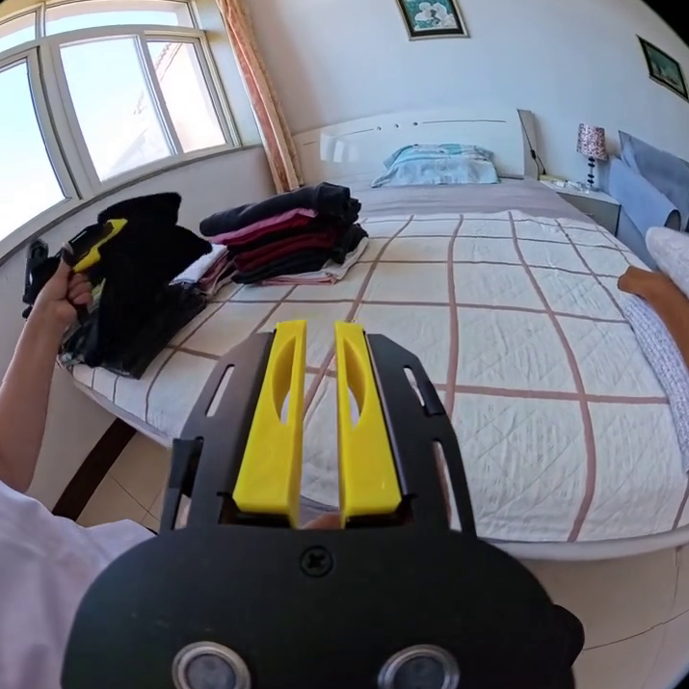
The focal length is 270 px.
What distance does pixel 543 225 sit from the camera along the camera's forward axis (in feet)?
2.459

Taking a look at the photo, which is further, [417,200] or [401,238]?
[417,200]

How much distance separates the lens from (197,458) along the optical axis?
65mm

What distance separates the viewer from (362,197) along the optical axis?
1.471 m

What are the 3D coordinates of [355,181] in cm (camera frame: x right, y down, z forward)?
(10.0, -129.7, 194.4)

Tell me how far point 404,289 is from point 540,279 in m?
0.316

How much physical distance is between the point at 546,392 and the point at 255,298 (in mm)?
650

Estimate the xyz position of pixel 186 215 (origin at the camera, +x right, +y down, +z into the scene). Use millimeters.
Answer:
(-937, -795, 1355)

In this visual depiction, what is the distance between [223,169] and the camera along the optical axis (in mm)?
1563

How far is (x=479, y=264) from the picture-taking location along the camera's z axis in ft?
1.965

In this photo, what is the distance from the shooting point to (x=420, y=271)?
619 millimetres

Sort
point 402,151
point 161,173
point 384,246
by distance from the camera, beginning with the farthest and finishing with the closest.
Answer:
point 402,151
point 161,173
point 384,246

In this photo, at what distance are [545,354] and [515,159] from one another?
2102mm

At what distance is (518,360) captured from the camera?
0.353 m

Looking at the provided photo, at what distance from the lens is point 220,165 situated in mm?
1539

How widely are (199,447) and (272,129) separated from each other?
8.078 ft

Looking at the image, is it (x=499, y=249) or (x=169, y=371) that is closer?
(x=169, y=371)

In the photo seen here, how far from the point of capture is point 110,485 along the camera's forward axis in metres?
0.970

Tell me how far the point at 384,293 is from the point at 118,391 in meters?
0.721

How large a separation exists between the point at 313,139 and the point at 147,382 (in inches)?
95.56

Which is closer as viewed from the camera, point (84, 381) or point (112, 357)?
point (112, 357)

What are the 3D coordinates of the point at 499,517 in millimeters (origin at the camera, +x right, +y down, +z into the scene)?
(185, 196, 244)

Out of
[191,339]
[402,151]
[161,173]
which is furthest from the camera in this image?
[402,151]
